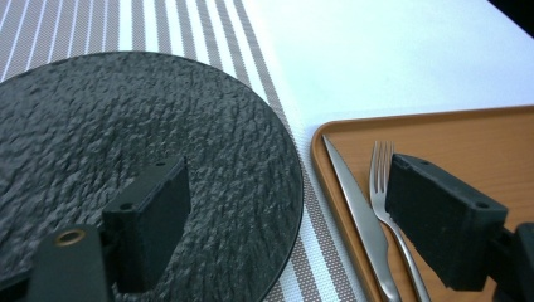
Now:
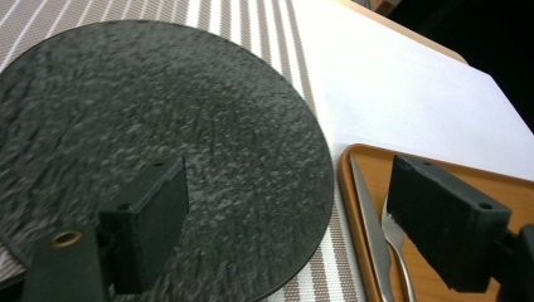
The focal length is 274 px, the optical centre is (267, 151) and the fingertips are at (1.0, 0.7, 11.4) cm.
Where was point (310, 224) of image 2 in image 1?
[280, 230]
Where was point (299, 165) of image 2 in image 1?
[261, 167]
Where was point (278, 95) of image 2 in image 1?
[228, 95]
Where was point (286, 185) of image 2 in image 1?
[250, 193]
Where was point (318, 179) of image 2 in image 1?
[283, 177]
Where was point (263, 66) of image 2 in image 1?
[205, 68]
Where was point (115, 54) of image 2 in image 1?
[37, 106]
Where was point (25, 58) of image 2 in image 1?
out of view
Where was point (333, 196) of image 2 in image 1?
[303, 190]
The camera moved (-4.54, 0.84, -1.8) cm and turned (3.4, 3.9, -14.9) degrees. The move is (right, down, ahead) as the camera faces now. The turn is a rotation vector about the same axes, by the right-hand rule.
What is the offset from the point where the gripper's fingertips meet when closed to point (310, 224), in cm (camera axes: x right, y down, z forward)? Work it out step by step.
Match in image 1: (280, 230)
Lens distortion: small
Without the rotation = (280, 230) rotated by (-3.4, -3.9, 14.9) degrees = (238, 246)
Shift in x = 238 − 310 = -72 px
Pixels from centre = 238 − 267 = -29 px
Depth = (focal length × move right − pixels from centre × move ahead) / shift = (274 × (-4.54) − (-29) × (-1.8)) / (-72) = (-1243.96 − 52.2) / (-72) = -1296.16 / (-72) = 18.0 cm
Right of the camera = (x − centre x) × depth / focal length = (310 − 267) × 18.0 / 274 = 2.8 cm
Down from the camera = (y − centre y) × depth / focal length = (224 − 151) × 18.0 / 274 = 4.8 cm
Offset = (right, down, depth) − fingertips = (2.8, 4.8, 18.0) − (1.0, 0.7, 11.4) = (1.8, 4.1, 6.6) cm
Between the fingers? no
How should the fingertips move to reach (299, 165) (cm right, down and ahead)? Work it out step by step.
Match in image 1: (261, 167)
Lens distortion: small
Without the rotation = (261, 167) rotated by (-3.4, -3.9, 14.9) degrees = (236, 179)
Shift in x = 236 − 299 = -63 px
Pixels from centre = 236 − 267 = -31 px
Depth = (focal length × move right − pixels from centre × move ahead) / shift = (274 × (-4.54) − (-31) × (-1.8)) / (-63) = (-1243.96 − 55.8) / (-63) = -1299.76 / (-63) = 20.6 cm
Right of the camera = (x − centre x) × depth / focal length = (299 − 267) × 20.6 / 274 = 2.4 cm
Down from the camera = (y − centre y) × depth / focal length = (165 − 151) × 20.6 / 274 = 1.1 cm
Offset = (right, down, depth) − fingertips = (2.4, 1.1, 20.6) − (1.0, 0.7, 11.4) = (1.4, 0.4, 9.2) cm
Between the fingers? no
